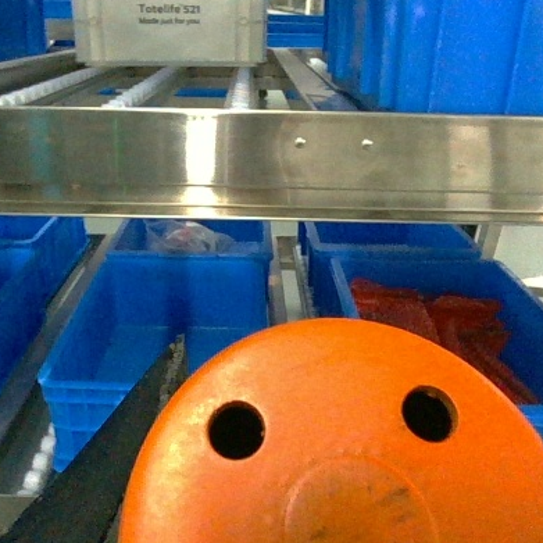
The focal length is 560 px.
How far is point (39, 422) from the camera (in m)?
0.929
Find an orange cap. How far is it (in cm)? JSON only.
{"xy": [356, 447], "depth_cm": 7.0}
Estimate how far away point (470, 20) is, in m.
0.451
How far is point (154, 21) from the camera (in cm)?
108.0
